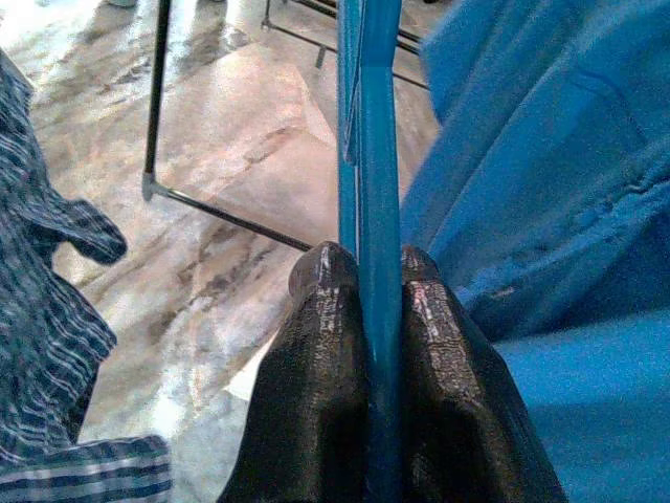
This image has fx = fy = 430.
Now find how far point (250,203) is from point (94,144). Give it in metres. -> I get 0.327 metres.
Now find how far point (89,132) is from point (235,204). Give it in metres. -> I get 0.325 metres.
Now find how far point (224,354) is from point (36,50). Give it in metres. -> I get 0.766 metres.
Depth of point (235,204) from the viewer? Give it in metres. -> I'd estimate 0.841 metres.
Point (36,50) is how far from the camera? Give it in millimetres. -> Close to 892 millimetres.
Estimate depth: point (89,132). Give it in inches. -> Roughly 33.0 inches from the viewpoint.
